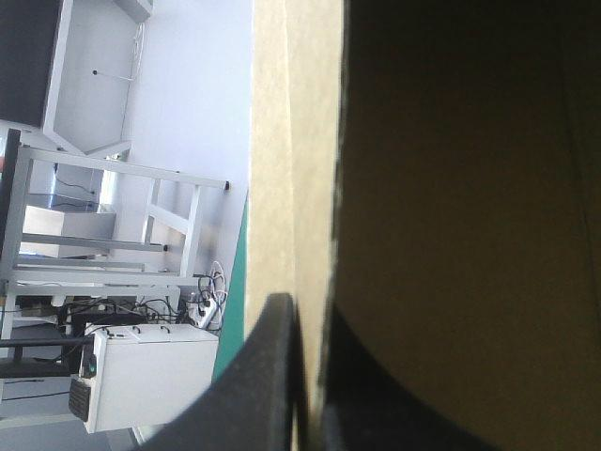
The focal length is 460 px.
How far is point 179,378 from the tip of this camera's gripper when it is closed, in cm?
238.6

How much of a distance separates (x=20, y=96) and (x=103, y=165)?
166.2 centimetres

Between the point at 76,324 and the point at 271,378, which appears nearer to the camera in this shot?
the point at 271,378

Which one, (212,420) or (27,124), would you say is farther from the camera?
(27,124)

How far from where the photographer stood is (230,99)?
262.4cm

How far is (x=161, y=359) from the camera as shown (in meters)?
2.243

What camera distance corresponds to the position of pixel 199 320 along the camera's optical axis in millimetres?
2597

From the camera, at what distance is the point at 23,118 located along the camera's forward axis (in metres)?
3.543

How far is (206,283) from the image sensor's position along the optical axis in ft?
8.560

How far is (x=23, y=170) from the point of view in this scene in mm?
2272

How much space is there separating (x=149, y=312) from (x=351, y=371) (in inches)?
111.09

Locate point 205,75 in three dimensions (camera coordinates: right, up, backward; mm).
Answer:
(-581, 807, -2958)

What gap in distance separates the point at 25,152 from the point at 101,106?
5.822 feet

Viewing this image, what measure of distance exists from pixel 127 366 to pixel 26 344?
53.6 centimetres

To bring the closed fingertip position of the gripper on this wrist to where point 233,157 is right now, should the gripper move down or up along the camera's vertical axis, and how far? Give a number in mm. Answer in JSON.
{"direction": "up", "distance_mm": 277}

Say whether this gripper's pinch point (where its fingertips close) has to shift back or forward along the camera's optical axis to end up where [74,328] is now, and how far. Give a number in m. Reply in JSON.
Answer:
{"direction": "forward", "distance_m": 2.416}

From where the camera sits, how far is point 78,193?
4148mm

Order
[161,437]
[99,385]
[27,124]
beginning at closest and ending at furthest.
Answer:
[161,437], [99,385], [27,124]

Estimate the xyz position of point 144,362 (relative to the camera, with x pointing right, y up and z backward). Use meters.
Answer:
(-0.718, -0.752, -2.202)

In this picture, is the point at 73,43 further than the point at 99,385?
Yes

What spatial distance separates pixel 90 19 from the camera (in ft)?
12.738

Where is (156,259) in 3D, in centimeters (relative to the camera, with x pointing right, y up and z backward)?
(-92.7, -37.9, -307.6)

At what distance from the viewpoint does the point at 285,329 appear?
9.5cm

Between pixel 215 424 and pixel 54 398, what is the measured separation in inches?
120.47

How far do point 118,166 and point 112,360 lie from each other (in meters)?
0.972

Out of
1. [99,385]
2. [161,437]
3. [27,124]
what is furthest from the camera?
[27,124]

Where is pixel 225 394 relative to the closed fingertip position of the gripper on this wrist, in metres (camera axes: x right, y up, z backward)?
(-0.013, 0.001, 0.047)
